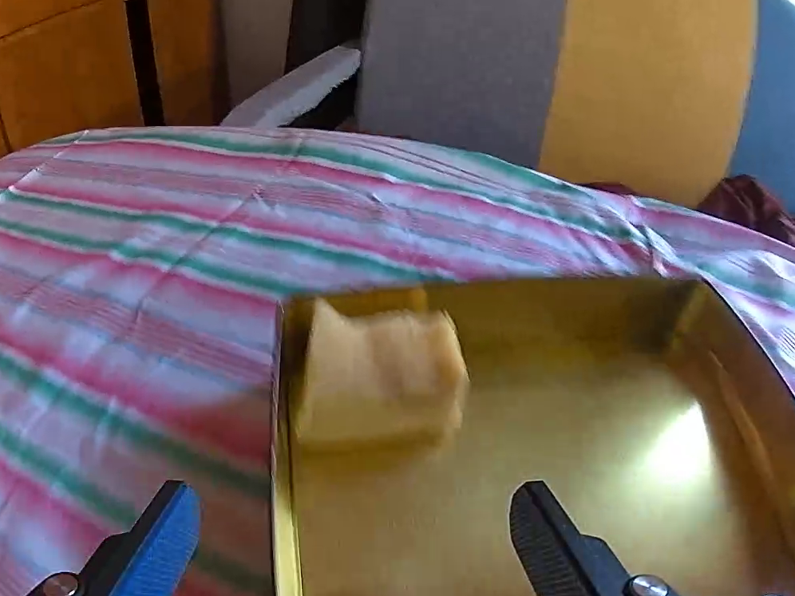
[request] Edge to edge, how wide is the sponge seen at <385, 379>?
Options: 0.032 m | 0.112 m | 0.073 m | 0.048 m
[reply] 0.073 m
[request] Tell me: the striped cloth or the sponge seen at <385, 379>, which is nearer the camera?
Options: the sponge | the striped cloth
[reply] the sponge
